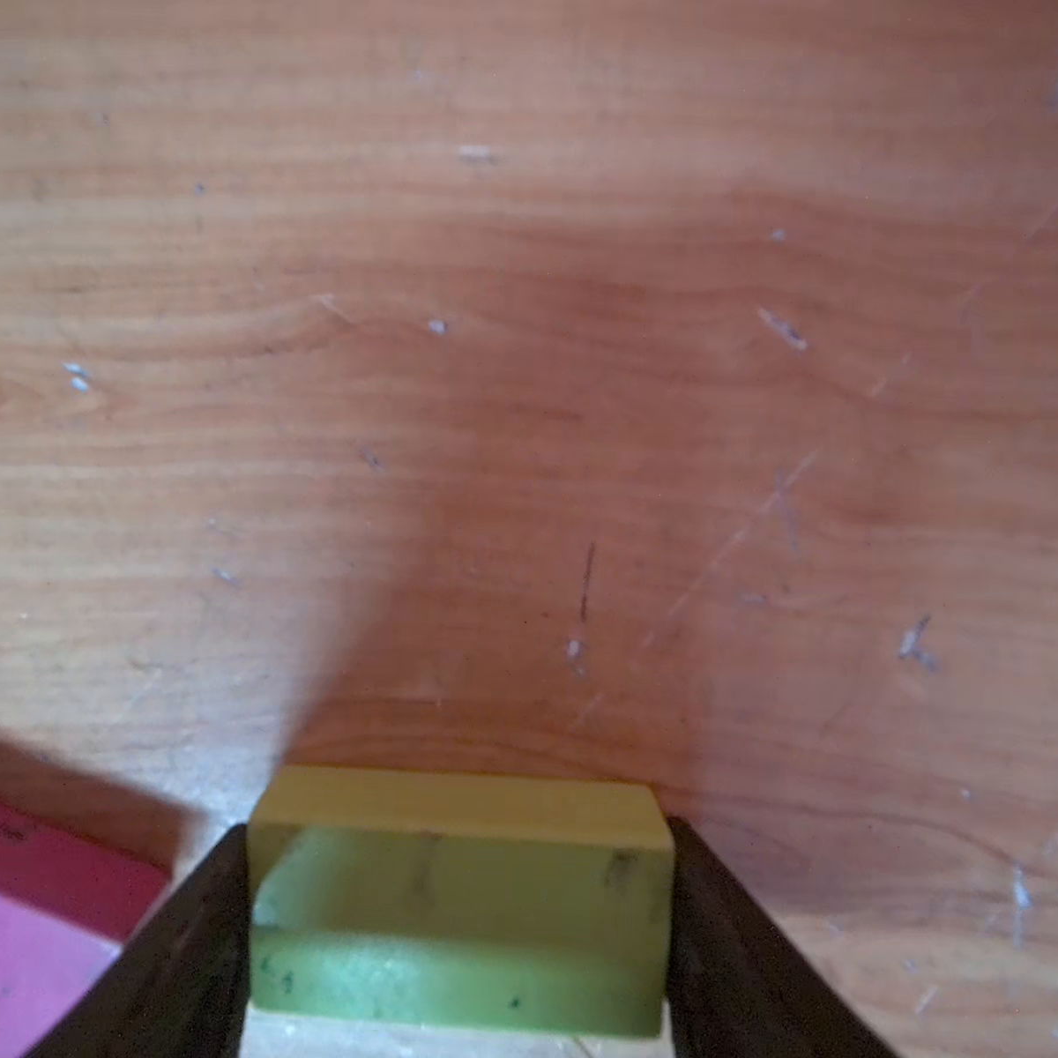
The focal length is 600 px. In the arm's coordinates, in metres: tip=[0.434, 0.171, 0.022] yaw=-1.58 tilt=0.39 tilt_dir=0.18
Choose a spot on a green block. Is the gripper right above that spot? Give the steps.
Green block: pixel (455, 970)
Going straight down, the gripper lands at: (465, 859)
Gap right in the image ≈ 0.000 m
Gap up in the image ≈ -0.006 m
Image right, in the arm's axes = (cos(yaw), sin(yaw)) = (cos(-1.58), sin(-1.58)) = (-0.009, -1.000)
Image up, in the arm's axes = (-sin(yaw), cos(yaw)) = (1.000, -0.009)
Move = gap right * image right + gap up * image up = 0.000 * (-0.009, -1.000) + (-0.006) * (1.000, -0.009) = (-0.006, 0.000) m
Goal = tip + move = (0.434, 0.171) + (-0.006, 0.000) = (0.428, 0.171) m
Length of the move = sqrt((-0.006)^2 + 0.000^2) = 0.006 m
Lined up (within 0.02 m)? 0.006 < 0.02, so yes
